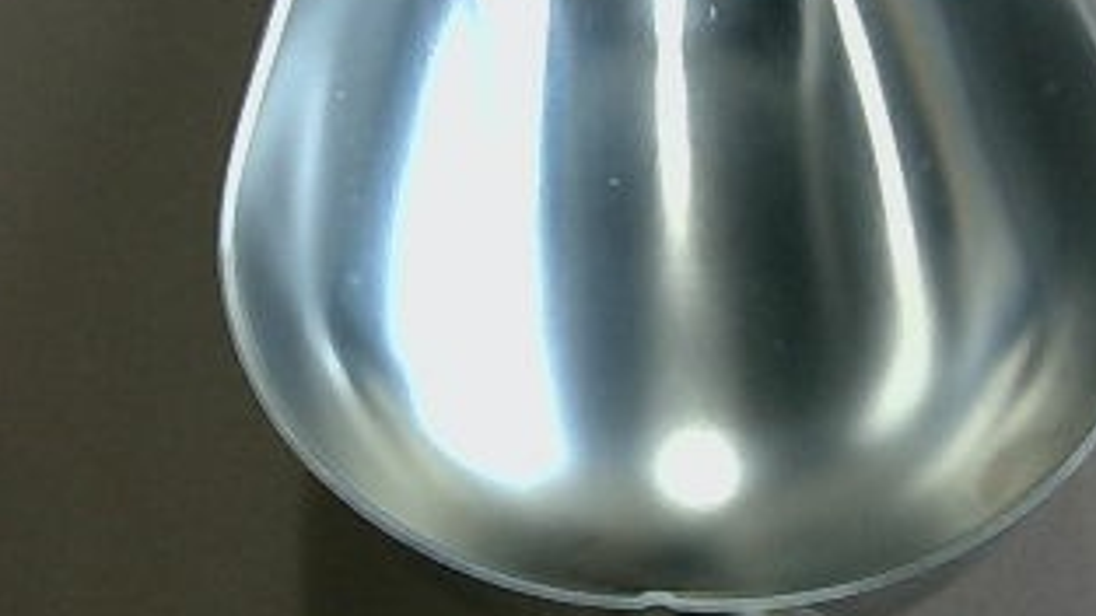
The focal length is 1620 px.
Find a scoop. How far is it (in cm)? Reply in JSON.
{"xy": [698, 218], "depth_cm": 16.3}
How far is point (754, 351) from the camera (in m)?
0.156
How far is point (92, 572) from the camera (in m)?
0.204
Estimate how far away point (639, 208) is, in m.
0.164
